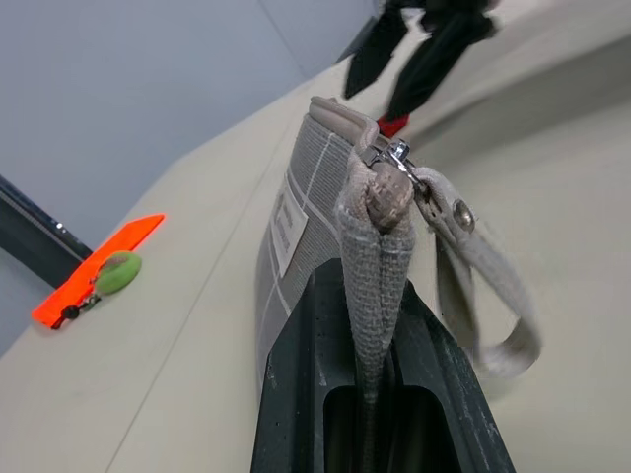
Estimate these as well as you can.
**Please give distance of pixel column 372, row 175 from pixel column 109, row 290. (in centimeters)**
Close to 46.6cm.

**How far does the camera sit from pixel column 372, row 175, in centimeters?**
Pixel column 372, row 175 sits about 6.7cm away.

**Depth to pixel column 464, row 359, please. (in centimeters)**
Its depth is about 6.3cm.

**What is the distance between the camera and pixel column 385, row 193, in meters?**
About 0.063m.

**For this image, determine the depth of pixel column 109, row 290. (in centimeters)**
I'd say 45.4cm.

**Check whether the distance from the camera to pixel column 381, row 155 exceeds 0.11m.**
nope

